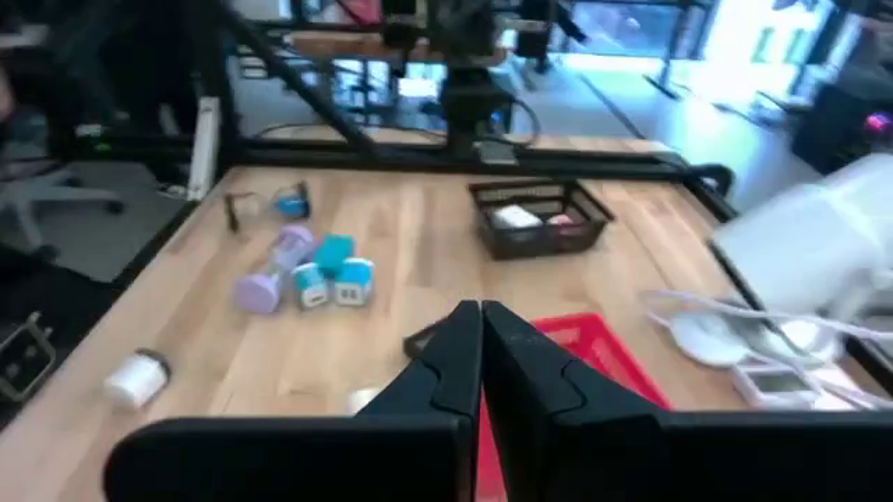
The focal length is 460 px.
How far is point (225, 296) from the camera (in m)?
0.47
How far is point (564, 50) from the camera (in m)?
4.12
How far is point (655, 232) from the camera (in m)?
0.61
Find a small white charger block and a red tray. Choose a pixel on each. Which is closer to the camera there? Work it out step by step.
Small white charger block: at (512, 216), depth ~ 56.4 cm
Red tray: at (578, 332), depth ~ 38.4 cm
Comparison: 38.4 < 56.4
Closer to the camera: red tray
